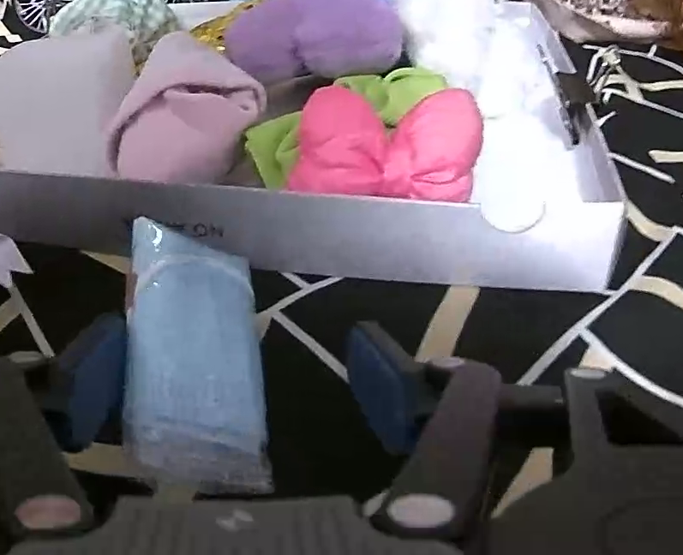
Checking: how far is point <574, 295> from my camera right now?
20.7 cm.
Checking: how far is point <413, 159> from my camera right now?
20.2 cm.
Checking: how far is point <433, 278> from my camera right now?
21.4 cm.
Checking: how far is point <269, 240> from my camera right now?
21.3 cm.
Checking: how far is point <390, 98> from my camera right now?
23.0 cm.
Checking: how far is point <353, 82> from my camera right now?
25.7 cm.
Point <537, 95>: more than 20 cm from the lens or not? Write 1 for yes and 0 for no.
1
